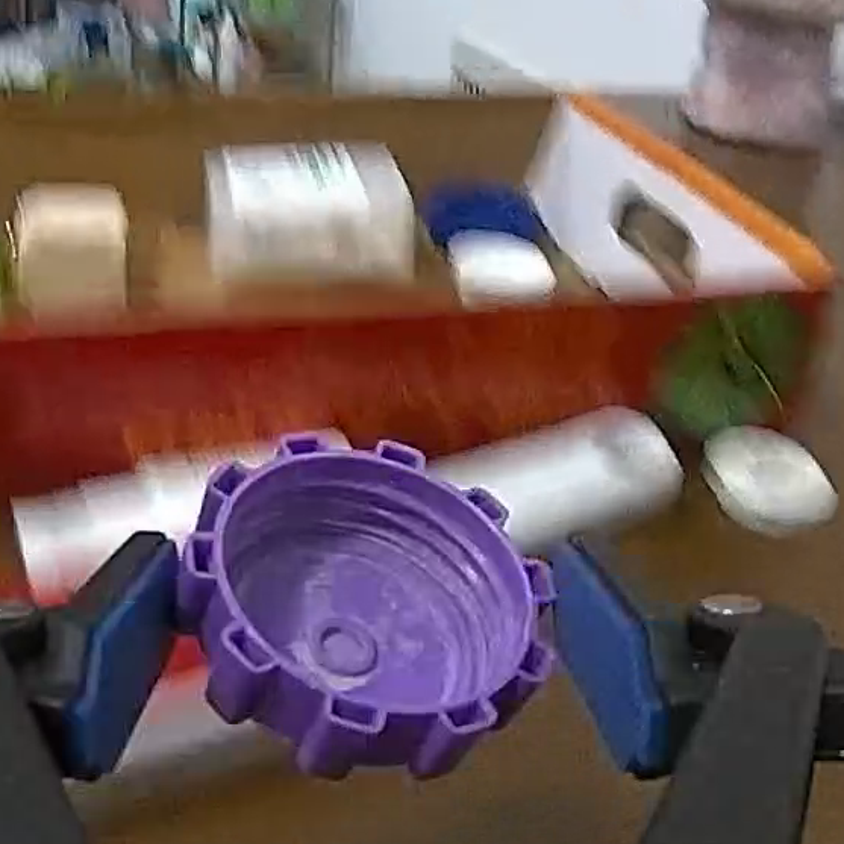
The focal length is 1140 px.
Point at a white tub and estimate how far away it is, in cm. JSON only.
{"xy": [311, 214], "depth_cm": 45.6}
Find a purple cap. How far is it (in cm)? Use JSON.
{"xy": [367, 608], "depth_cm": 15.6}
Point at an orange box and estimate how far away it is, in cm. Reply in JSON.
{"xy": [228, 385], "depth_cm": 30.8}
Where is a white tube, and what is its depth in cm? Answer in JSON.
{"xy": [570, 481], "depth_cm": 32.1}
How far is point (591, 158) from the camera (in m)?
0.518
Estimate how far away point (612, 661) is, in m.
0.118
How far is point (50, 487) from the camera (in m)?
0.307
